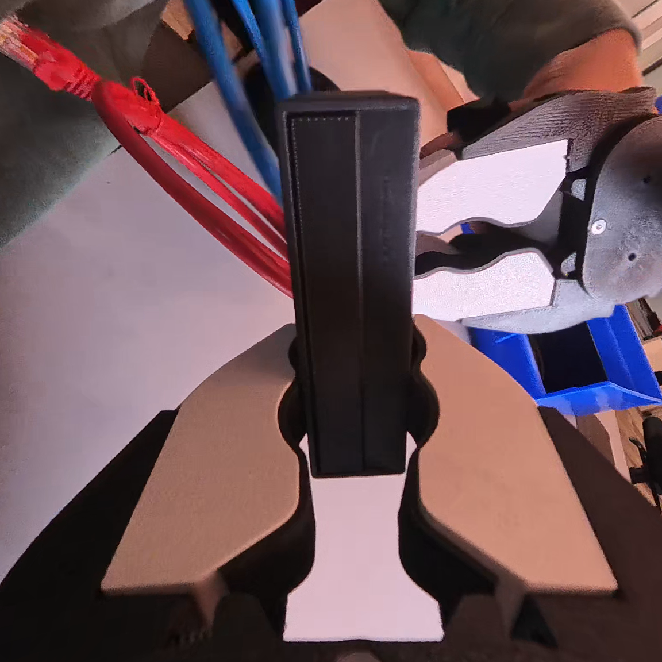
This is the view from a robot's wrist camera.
nearest pick (the switch at <345, 283>, the white table at <46, 342>)	The switch
point-to-point distance the switch at <345, 283>–the white table at <46, 342>	13.8 centimeters
the spot at <597, 591> camera distance	5.8 centimeters
the spot at <280, 302> depth estimate	27.5 centimeters
distance from camera to the spot at <35, 400>	16.5 centimeters
further back: the spot at <312, 234> or the spot at <39, 174>	The spot at <39, 174>
